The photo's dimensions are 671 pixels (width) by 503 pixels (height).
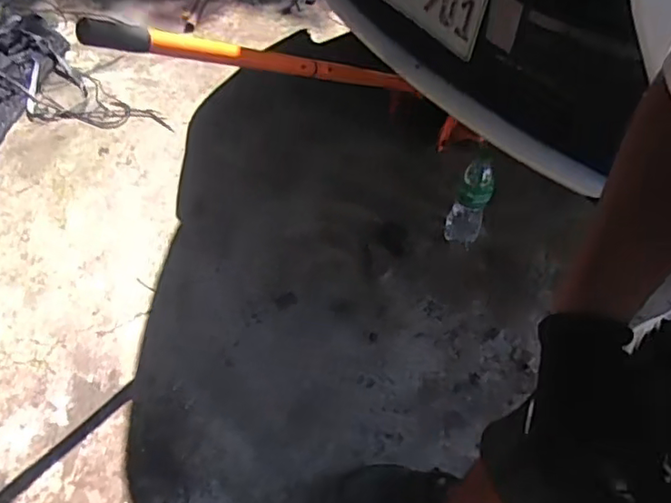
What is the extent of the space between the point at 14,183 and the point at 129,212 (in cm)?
34.9

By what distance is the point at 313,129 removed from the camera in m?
1.669

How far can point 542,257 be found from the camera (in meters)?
1.416

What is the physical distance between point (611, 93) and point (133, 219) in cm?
108.3

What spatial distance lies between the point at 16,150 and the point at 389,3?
3.662ft

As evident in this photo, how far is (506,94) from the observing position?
1.078m

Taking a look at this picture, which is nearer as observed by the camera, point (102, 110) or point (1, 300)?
point (1, 300)

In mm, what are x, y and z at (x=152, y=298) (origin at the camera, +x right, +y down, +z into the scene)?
(-424, 108, 1341)

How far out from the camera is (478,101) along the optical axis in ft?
3.680

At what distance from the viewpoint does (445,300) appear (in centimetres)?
135.1

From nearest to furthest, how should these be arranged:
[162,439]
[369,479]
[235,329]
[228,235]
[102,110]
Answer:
[369,479] < [162,439] < [235,329] < [228,235] < [102,110]

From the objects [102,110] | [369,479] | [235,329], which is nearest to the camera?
[369,479]

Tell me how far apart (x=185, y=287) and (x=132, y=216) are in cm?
25.2

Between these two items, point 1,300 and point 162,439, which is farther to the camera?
point 1,300

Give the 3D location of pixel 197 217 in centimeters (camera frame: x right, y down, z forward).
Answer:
(-35.3, -8.7, 149.1)

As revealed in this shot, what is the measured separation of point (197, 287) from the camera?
1377mm

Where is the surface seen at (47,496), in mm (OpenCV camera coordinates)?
(-540, 459, 1074)

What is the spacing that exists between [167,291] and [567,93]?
3.060ft

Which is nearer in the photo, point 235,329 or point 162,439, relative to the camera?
point 162,439

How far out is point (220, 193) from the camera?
1527 mm

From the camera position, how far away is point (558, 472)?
0.612 m

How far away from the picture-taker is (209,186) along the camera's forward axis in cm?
153.2

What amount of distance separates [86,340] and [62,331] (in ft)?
0.205
